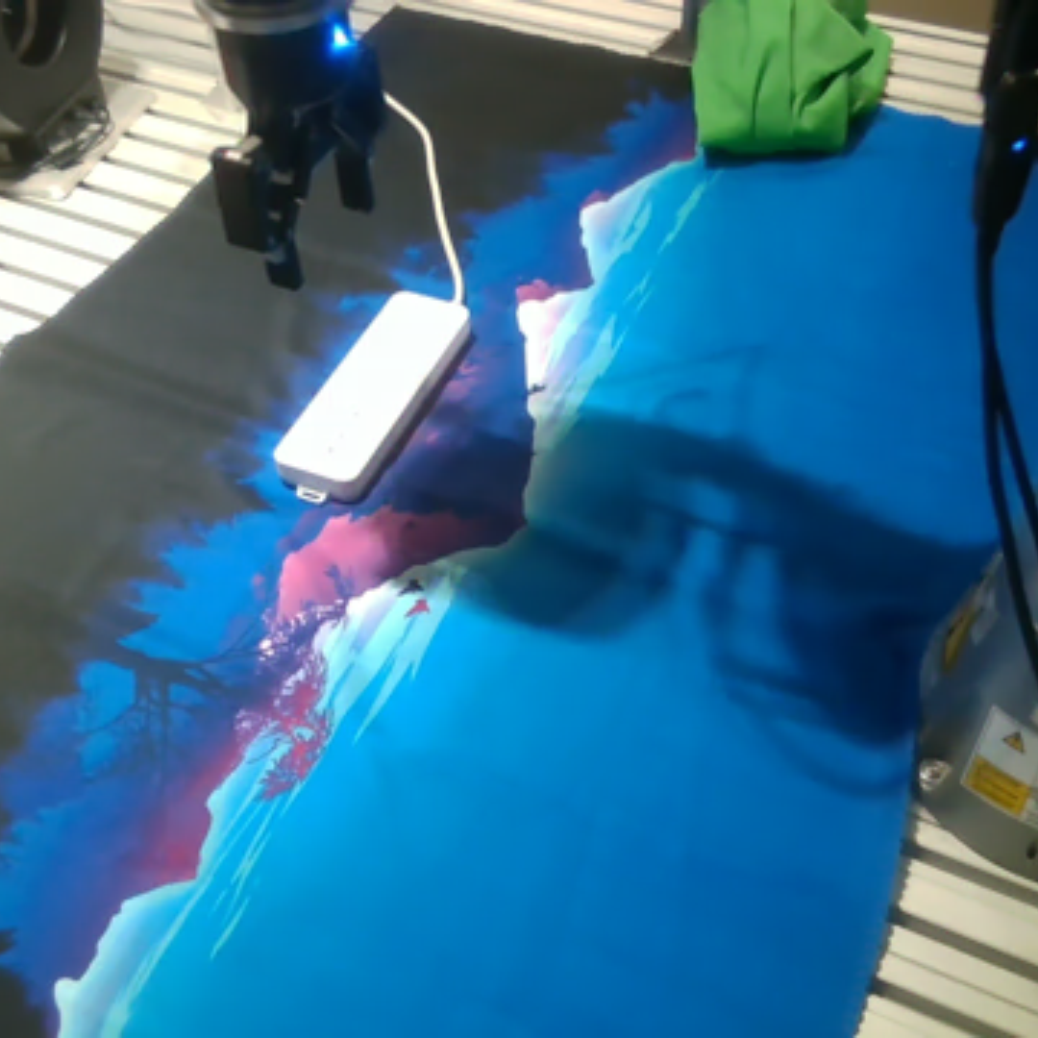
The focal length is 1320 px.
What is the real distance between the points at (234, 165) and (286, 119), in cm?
4.3
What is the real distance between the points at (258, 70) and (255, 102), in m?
0.020
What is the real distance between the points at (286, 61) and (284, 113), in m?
0.037
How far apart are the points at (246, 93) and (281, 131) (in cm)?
2.7
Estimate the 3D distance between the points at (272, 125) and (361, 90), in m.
0.100
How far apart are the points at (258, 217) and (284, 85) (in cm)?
7.3
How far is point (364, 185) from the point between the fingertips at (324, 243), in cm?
4.6
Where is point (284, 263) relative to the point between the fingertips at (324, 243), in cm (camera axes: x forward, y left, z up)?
-4.6, 1.8, -2.1
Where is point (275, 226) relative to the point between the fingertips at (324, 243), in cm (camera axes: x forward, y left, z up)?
-6.9, 1.9, -0.4
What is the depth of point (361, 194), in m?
0.843
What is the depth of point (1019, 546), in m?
0.701
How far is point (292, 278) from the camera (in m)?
0.792
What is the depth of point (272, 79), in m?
0.705
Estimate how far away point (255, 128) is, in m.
0.735
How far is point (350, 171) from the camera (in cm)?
83.4
